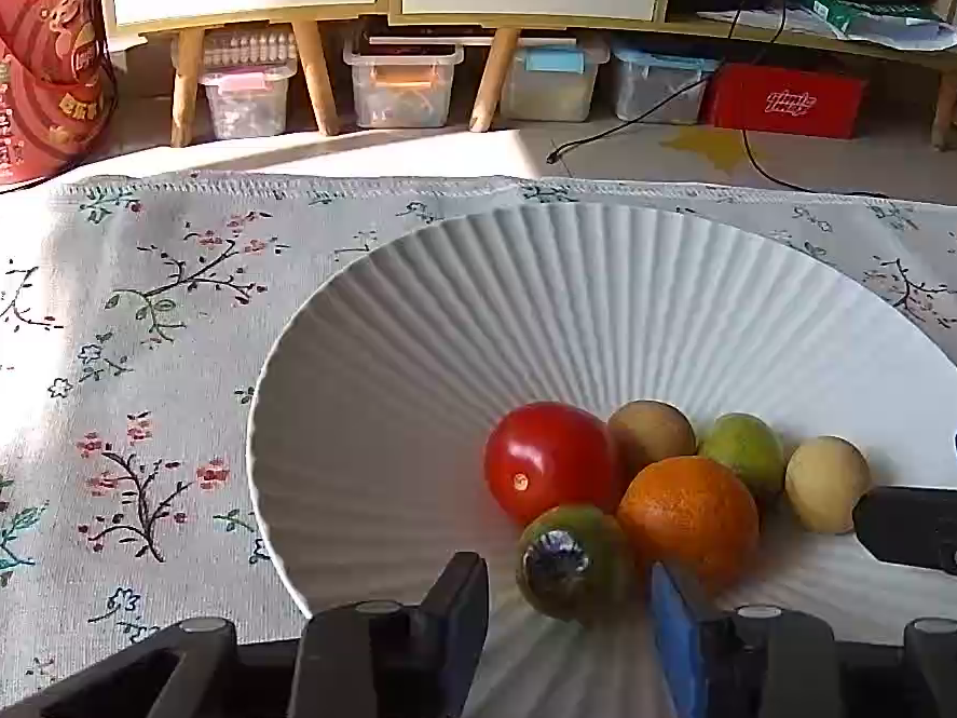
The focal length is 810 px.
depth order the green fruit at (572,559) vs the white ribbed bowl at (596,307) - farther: white ribbed bowl
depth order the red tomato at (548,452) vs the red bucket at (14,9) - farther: red bucket
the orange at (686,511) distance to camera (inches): 7.5
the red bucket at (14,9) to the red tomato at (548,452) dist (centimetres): 107.2
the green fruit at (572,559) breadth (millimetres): 26
